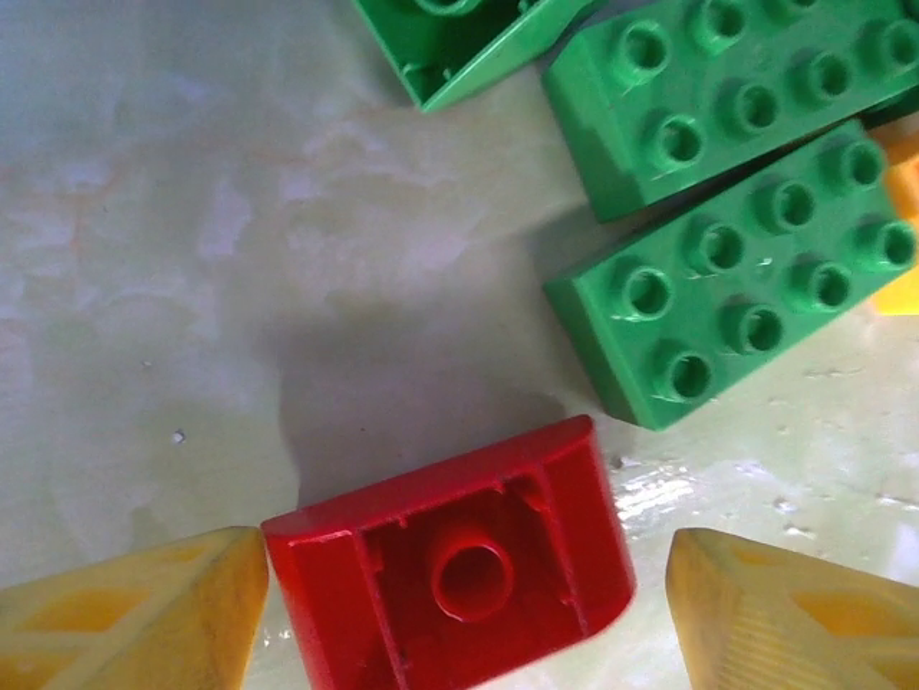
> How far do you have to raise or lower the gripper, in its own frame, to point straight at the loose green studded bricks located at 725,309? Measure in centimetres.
3.0 centimetres up.
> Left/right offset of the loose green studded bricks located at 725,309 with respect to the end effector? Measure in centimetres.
4.5 centimetres right.
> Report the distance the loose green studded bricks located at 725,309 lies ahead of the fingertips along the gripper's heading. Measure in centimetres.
2.1 centimetres.
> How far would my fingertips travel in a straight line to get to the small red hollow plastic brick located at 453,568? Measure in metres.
0.008 metres.
